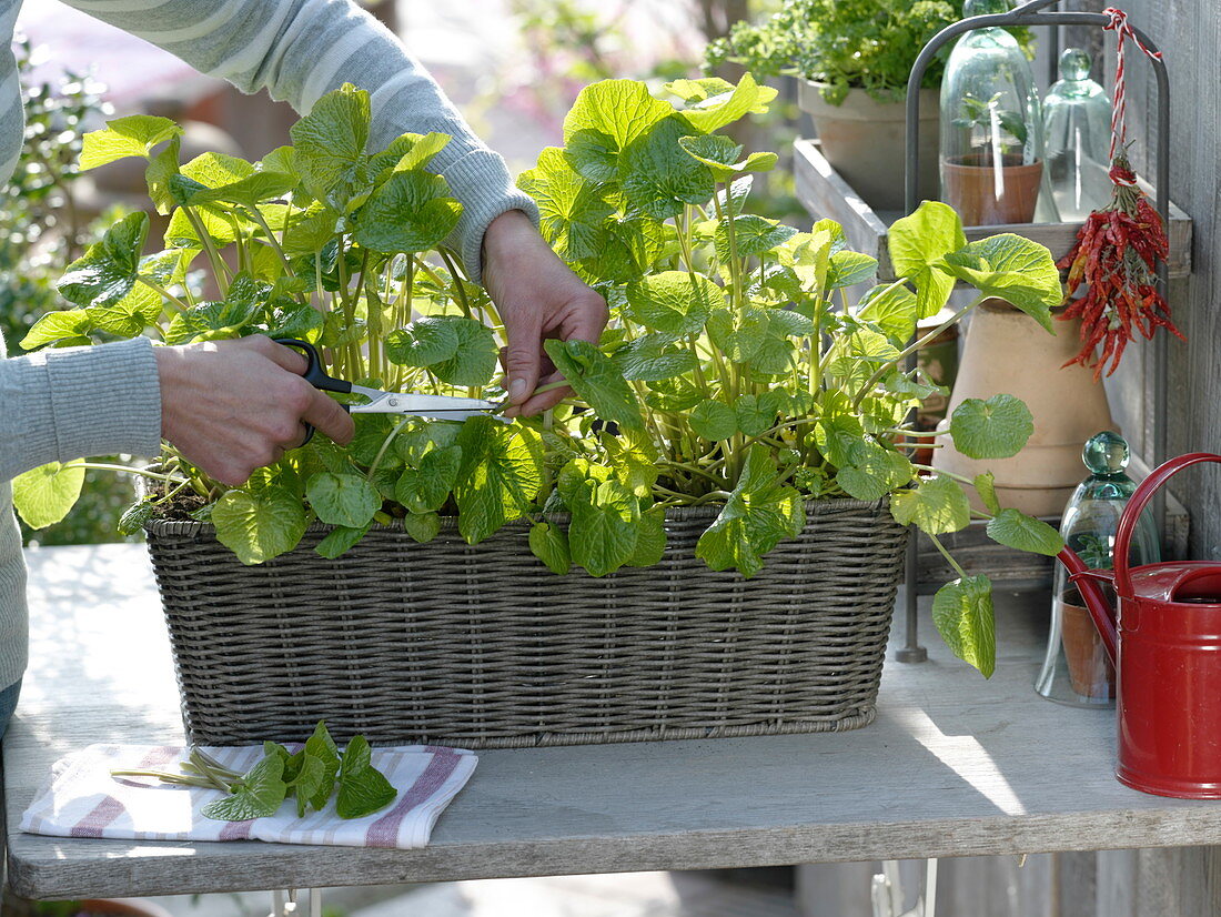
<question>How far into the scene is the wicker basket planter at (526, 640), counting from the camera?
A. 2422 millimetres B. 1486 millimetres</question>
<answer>B</answer>
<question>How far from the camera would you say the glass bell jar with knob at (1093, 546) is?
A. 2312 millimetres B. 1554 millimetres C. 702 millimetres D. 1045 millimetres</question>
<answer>B</answer>
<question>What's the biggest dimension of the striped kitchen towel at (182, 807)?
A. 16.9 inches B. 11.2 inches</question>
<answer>B</answer>
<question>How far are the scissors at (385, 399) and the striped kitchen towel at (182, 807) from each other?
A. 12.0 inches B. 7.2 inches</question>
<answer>A</answer>
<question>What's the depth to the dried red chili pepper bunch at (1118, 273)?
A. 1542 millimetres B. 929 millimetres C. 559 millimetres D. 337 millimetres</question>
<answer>A</answer>
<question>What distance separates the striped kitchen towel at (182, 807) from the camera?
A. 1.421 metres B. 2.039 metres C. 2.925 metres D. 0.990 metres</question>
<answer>A</answer>
